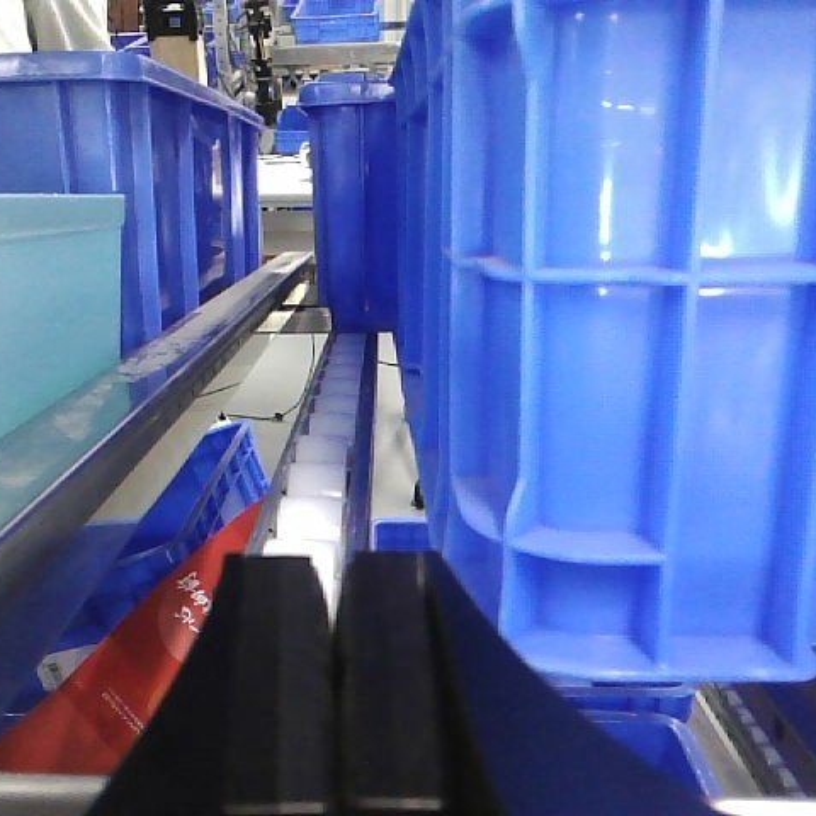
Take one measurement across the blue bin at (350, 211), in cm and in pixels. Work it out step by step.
Real span ≈ 17.6 cm
Opposite edges: (345, 75), (356, 330)
Span in pixels = sqrt((356 - 345)^2 + (330 - 75)^2) = 255 px
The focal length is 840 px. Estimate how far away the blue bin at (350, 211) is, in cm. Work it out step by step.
Distance from the camera = focal length * real span / span in pixels = 840 * 17.6 / 255 = 58.0 cm
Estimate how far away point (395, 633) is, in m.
0.092
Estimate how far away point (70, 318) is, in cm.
40.0
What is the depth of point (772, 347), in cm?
18.0
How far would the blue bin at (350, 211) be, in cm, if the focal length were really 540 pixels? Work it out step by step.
Distance from the camera = focal length * real span / span in pixels = 540 * 17.6 / 255 = 37.3 cm
